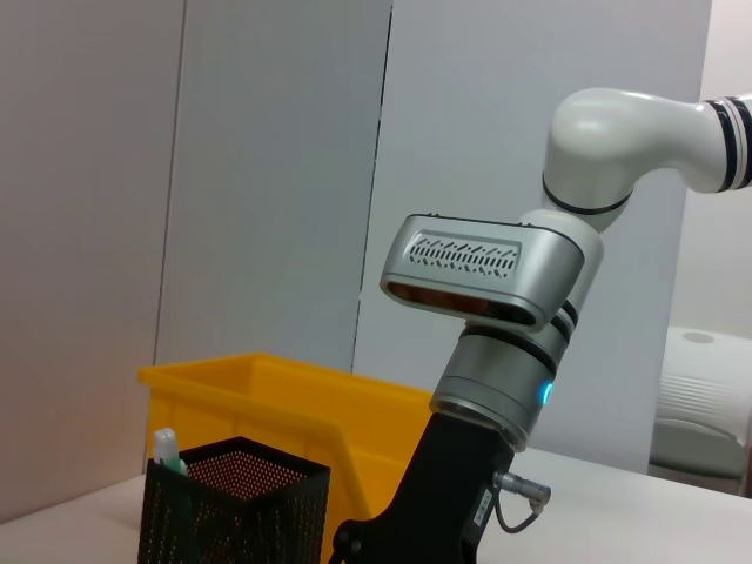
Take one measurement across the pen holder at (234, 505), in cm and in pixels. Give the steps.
Real size ≈ 9.7 cm
Edges: (143, 500), (327, 500)
Size in the image = 327 − 143 = 184 px
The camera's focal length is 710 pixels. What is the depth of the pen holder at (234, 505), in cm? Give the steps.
Depth = focal length × real size / size in the image = 710 × 9.7 / 184 = 37.4 cm
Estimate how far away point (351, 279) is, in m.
0.98
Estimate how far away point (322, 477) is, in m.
0.39
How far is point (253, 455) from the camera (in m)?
0.43
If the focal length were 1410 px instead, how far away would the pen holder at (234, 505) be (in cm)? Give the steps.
Depth = focal length × real size / size in the image = 1410 × 9.7 / 184 = 74.3 cm
